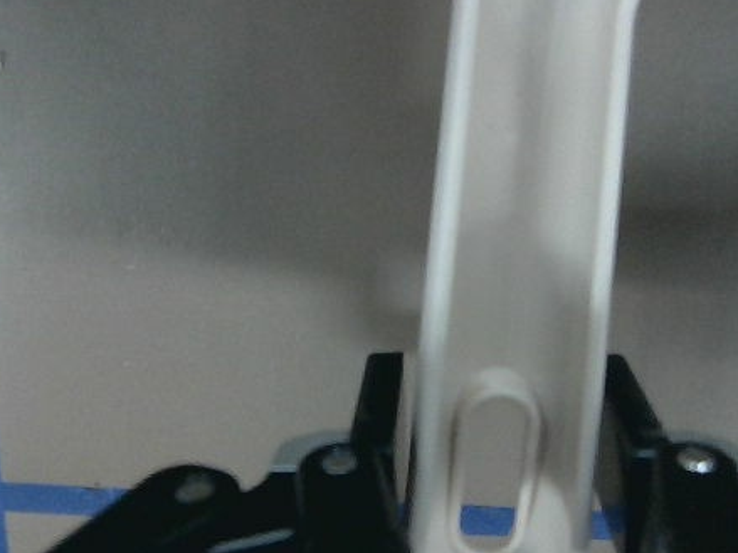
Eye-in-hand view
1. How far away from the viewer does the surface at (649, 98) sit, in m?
0.196
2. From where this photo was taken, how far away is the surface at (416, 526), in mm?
150
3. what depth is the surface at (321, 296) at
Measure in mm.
219
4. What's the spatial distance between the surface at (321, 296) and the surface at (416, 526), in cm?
8.4
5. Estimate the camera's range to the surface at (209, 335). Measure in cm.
22.5
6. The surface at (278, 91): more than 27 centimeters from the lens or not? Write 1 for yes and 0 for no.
0
